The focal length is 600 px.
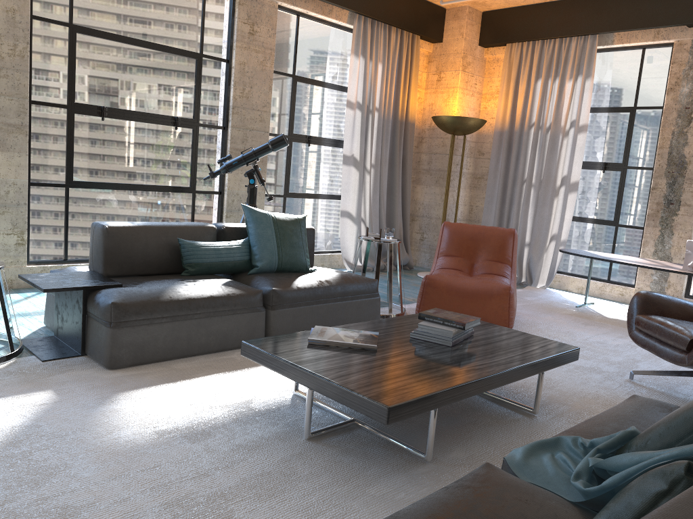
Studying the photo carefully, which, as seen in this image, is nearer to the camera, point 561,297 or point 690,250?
point 690,250

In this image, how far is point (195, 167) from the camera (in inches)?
222

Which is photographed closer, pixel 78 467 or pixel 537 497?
pixel 537 497

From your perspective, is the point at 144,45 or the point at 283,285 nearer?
the point at 283,285

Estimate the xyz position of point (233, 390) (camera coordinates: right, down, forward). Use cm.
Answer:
(-55, 65, 294)

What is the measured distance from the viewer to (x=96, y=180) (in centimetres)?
502

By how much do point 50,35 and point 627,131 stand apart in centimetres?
558

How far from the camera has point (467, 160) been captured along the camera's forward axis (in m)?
7.62

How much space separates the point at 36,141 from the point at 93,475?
3.44 meters

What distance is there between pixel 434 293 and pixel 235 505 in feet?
10.0

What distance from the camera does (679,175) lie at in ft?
19.7

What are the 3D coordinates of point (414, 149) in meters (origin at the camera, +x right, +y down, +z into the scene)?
(0.87, -1.41, 7.67)

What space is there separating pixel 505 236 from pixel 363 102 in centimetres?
245

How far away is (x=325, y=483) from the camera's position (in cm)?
214

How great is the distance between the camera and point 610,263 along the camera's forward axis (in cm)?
659

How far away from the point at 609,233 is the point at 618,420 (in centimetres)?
511

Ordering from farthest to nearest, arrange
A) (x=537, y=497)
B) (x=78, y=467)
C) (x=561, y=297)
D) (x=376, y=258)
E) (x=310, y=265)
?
(x=561, y=297) → (x=376, y=258) → (x=310, y=265) → (x=78, y=467) → (x=537, y=497)

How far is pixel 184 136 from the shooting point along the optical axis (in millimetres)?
5512

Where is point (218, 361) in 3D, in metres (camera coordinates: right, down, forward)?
(-0.72, 0.57, 3.36)

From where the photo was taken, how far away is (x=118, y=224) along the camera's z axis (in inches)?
143

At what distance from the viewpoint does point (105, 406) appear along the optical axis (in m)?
2.62

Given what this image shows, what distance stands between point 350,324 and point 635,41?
4.98m

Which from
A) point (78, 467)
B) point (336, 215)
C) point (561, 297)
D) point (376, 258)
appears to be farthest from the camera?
point (336, 215)
